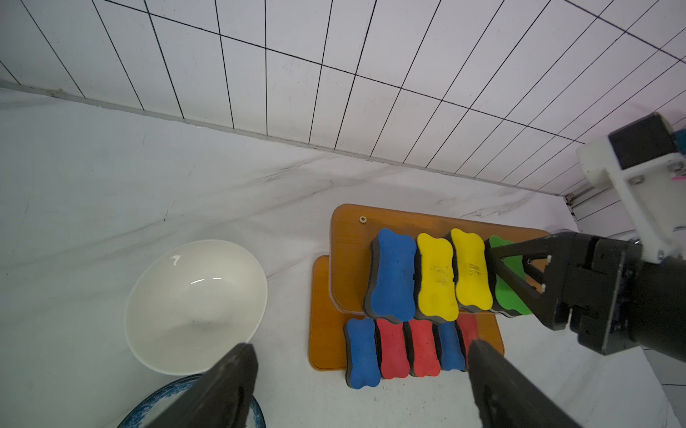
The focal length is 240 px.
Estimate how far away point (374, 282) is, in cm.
19.0
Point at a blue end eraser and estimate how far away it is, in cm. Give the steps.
Pixel: (389, 297)
Edges: (387, 319), (399, 235)
Apparent span = sqrt((399 - 387)**2 + (319 - 235)**2) = 85 px
True span ~ 6.8 cm
Distance = focal length * true span / apparent span = 240 * 6.8 / 85 = 19.2 cm
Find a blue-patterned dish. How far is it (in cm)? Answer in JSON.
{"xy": [148, 409], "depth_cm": 19.6}
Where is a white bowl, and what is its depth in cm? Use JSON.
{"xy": [196, 305], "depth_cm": 27.1}
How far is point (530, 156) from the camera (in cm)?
52.8
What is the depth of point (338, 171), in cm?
43.5
